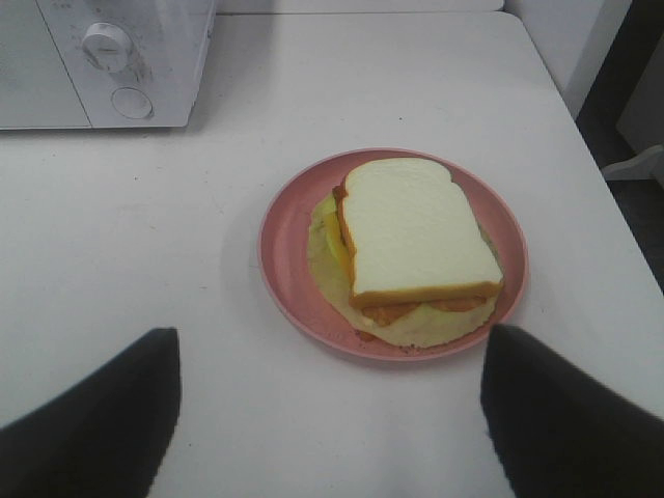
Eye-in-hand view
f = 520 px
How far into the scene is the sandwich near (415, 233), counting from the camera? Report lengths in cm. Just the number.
38.5

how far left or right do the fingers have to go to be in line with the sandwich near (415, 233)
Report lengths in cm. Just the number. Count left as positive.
-6.7

